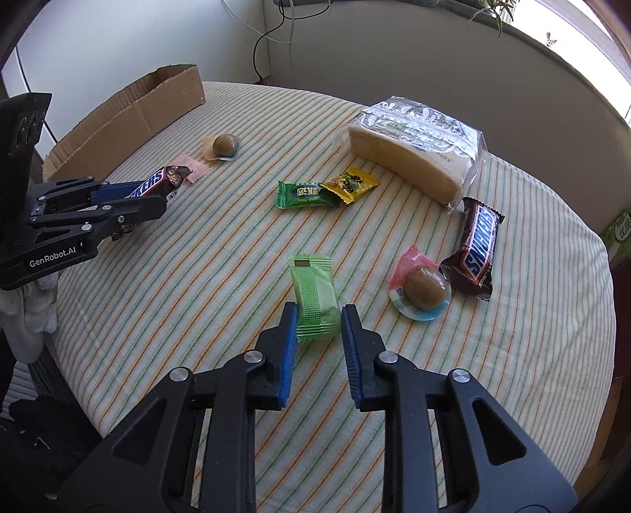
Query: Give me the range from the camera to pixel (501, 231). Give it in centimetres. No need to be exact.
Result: 16 centimeters
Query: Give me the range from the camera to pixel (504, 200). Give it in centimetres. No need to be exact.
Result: 18 centimeters
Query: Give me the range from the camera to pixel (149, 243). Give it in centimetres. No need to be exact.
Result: 16 centimeters
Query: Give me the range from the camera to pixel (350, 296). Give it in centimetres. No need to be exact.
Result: 14 centimeters
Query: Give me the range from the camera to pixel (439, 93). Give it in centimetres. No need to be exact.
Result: 42 centimeters
